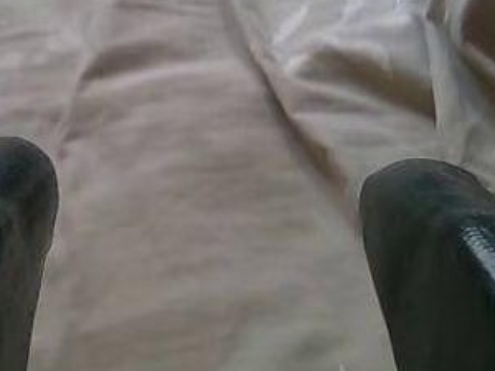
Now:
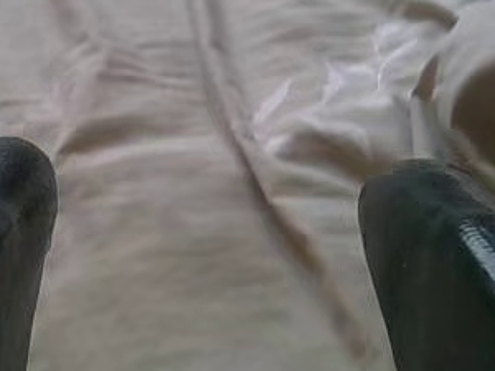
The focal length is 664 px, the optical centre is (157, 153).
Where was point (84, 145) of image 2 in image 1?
[106, 71]
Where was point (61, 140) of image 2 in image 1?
[83, 68]
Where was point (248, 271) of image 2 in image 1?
[270, 184]
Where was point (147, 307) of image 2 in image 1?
[172, 220]
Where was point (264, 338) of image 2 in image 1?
[287, 246]
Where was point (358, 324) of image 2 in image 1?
hidden
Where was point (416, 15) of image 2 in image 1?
out of view
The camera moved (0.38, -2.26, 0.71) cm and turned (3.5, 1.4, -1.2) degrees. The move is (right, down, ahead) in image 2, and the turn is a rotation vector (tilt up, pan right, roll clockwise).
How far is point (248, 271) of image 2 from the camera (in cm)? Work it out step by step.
Same point in image 1: (270, 184)
Lens distortion: small
With the camera's turn undone = (270, 184) rotated by (-3.5, -1.4, 1.2) degrees = (253, 227)
Shift in y = 227 - 271 = -44 px
Pixels from centre = 227 - 153 = 74 px
Depth = (focal length * move down - pixels from centre * move ahead) / shift = (664 * (-2.26) - 74 * 0.71) / (-44) = (-1500.64 - 52.54) / (-44) = -1553.18 / (-44) = 35.3 cm
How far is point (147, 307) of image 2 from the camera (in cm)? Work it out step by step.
Same point in image 1: (172, 220)
Lens distortion: small
With the camera's turn undone = (172, 220) rotated by (-3.5, -1.4, 1.2) degrees = (154, 261)
Shift in y = 261 - 307 = -46 px
Pixels from centre = 261 - 153 = 108 px
Depth = (focal length * move down - pixels from centre * move ahead) / shift = (664 * (-2.26) - 108 * 0.71) / (-46) = (-1500.64 - 76.68) / (-46) = -1577.32 / (-46) = 34.3 cm
